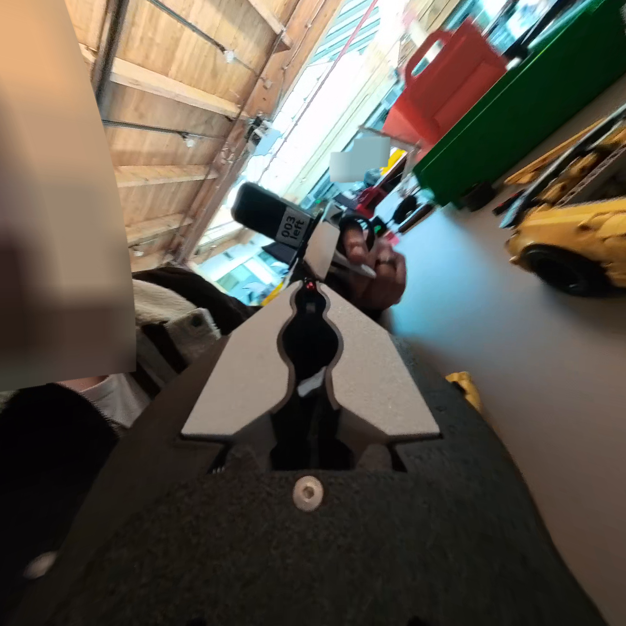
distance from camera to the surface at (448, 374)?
221 millimeters
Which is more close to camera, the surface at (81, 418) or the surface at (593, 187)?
The surface at (593, 187)
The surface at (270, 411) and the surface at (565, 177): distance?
269 millimeters
